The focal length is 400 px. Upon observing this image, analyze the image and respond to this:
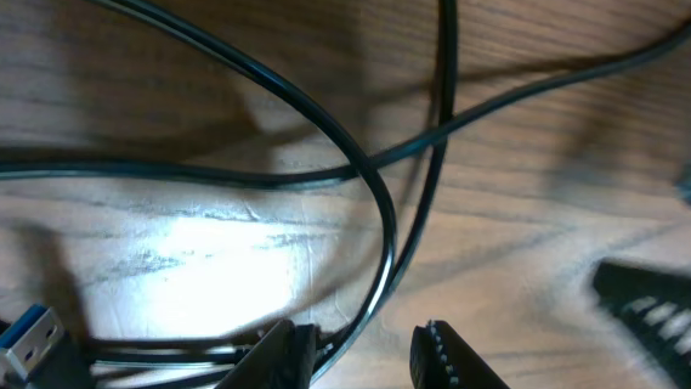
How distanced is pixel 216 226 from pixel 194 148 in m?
0.024

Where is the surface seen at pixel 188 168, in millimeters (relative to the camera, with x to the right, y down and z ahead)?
(-42, -7, 107)

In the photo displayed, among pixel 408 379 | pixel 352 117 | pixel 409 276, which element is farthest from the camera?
pixel 408 379

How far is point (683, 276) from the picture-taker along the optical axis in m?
0.106

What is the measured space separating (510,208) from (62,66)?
14.9cm

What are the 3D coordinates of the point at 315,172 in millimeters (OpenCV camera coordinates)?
(-9, -7, 121)

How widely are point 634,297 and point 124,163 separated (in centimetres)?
15.1

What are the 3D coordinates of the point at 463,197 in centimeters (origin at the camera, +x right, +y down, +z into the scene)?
(4.4, 0.1, 14.5)

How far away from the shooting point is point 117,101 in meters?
0.097

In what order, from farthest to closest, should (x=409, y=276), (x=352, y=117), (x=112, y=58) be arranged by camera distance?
1. (x=409, y=276)
2. (x=352, y=117)
3. (x=112, y=58)

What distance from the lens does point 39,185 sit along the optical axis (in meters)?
0.099

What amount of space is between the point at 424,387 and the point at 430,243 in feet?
0.226

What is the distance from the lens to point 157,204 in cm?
11.0

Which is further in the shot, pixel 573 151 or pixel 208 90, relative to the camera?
pixel 573 151

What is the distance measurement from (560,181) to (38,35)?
173mm

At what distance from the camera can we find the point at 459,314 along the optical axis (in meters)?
0.173

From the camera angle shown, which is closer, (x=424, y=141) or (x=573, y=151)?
(x=424, y=141)

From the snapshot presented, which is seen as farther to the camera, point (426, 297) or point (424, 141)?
point (426, 297)

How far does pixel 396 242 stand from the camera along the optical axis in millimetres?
131

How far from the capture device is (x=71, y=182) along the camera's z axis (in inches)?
3.96

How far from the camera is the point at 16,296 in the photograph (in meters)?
0.108

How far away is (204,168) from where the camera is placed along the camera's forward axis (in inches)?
4.28

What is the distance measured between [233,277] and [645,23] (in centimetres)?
17.1
